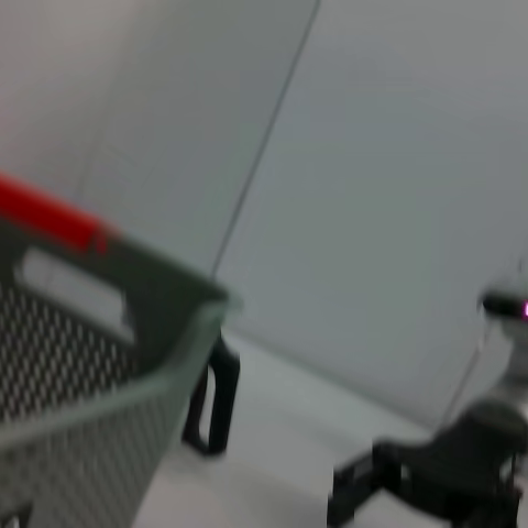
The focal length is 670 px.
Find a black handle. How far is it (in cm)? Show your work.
Pixel: (224, 363)
Opposite edges: (201, 454), (227, 346)
Apparent size = sqrt((227 - 201)^2 + (454 - 346)^2) = 111 px
True size ≈ 9.7 cm
Depth = focal length * true size / apparent size = 670 * 9.7 / 111 = 58.5 cm
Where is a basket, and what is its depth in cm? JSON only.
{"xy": [63, 393], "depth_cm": 46.1}
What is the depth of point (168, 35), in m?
0.654
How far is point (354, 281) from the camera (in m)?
0.938
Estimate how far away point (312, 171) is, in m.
0.936
